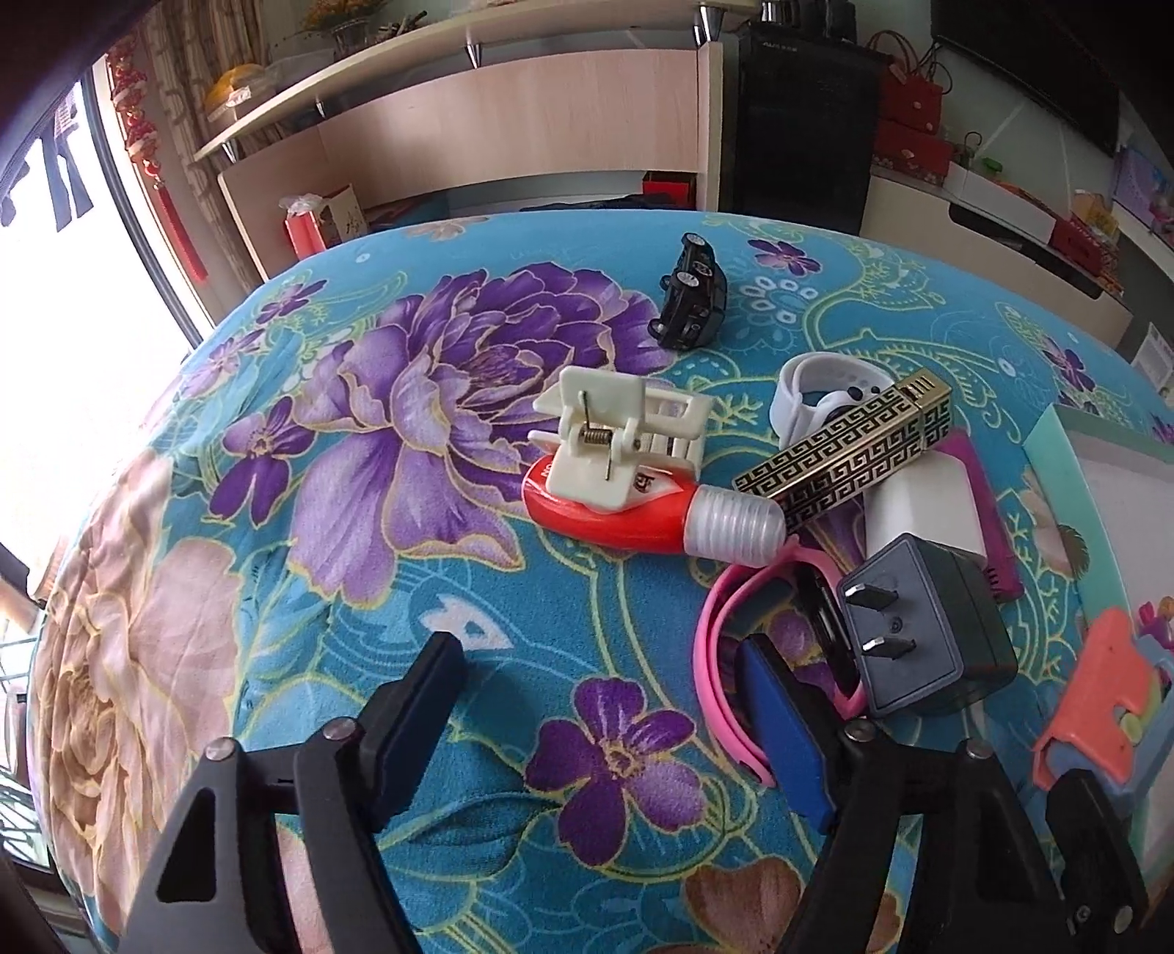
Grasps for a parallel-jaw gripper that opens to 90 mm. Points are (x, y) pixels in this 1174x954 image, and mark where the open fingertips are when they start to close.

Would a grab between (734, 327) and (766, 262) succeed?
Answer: No

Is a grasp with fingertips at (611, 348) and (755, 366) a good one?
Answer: No

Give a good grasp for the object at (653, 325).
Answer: [[652, 294], [748, 318]]

